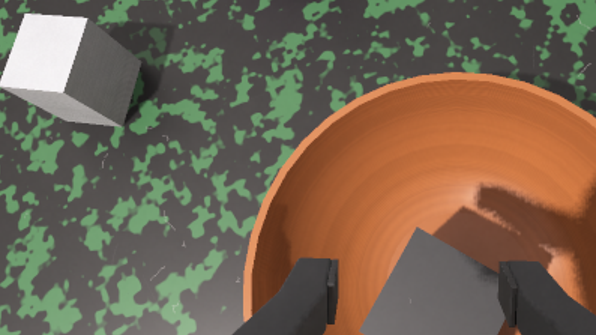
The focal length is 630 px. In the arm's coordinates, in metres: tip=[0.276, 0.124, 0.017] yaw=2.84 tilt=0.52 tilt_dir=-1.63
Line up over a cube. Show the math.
Cube: pixel (434, 296)
Going straight down, the gripper lands at: (433, 293)
Offset right in the image ≈ 0.000 m
Offset up in the image ≈ -0.001 m
Image right, in the arm's axes = (cos(yaw), sin(yaw)) = (cos(2.84), sin(2.84)) = (-0.955, 0.297)
Image up, in the arm's axes = (-sin(yaw), cos(yaw)) = (-0.297, -0.955)
Move = offset right · image right + offset up · image up = 0.000 · (-0.955, 0.297) + (-0.001) · (-0.297, -0.955) = (0.000, 0.001) m
Goal = tip + move = (0.276, 0.124) + (0.000, 0.001) = (0.276, 0.125) m
Distance to move = √(0.000² + 0.001²) = 0.001 m
Lined up to begin with (within 0.02 m)? 0.001 < 0.02, so yes
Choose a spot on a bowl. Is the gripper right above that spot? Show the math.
Bowl: pixel (482, 202)
Going straight down, the gripper lands at: (433, 293)
Offset right in the image ≈ 0.020 m
Offset up in the image ≈ 0.041 m
Image right, in the arm's axes = (cos(yaw), sin(yaw)) = (cos(2.84), sin(2.84)) = (-0.955, 0.297)
Image up, in the arm's axes = (-sin(yaw), cos(yaw)) = (-0.297, -0.955)
Move = offset right · image right + offset up · image up = 0.020 · (-0.955, 0.297) + 0.041 · (-0.297, -0.955) = (-0.031, -0.033) m
Goal = tip + move = (0.276, 0.124) + (-0.031, -0.033) = (0.245, 0.091) m
Distance to move = √((-0.031)² + (-0.033)²) = 0.045 m
Lined up (within 0.02 m)? 0.045 ≥ 0.02, so no
